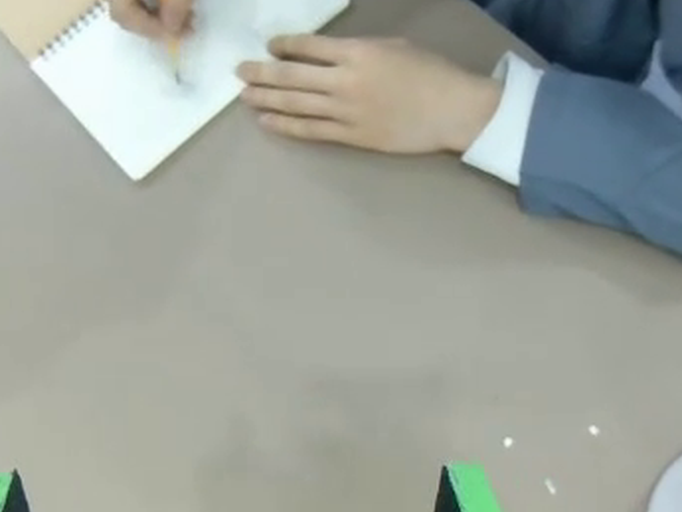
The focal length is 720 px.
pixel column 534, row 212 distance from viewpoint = 46.8 centimeters
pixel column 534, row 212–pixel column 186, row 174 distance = 23.8 centimeters
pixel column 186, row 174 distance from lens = 49.1 centimeters
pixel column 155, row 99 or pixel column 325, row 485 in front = Pixel column 325, row 485
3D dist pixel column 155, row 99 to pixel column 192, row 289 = 14.6 centimeters
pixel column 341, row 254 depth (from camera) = 47.2 centimeters
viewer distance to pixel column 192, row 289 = 46.9 centimeters
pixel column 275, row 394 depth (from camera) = 45.0 centimeters
